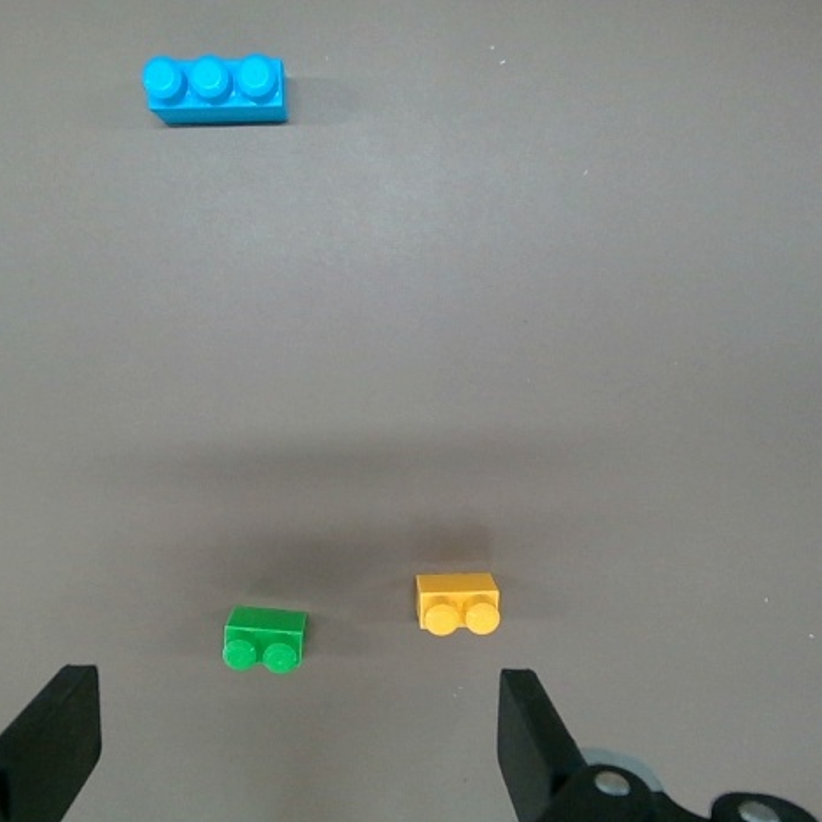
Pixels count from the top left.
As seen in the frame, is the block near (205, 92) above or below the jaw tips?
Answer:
above
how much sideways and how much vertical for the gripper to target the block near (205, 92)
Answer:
left by 8.5 centimetres / up by 26.3 centimetres
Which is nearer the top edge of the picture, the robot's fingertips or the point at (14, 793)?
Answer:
the robot's fingertips
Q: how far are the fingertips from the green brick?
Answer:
approx. 39.0 centimetres
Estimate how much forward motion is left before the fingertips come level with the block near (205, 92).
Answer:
approx. 31.6 centimetres
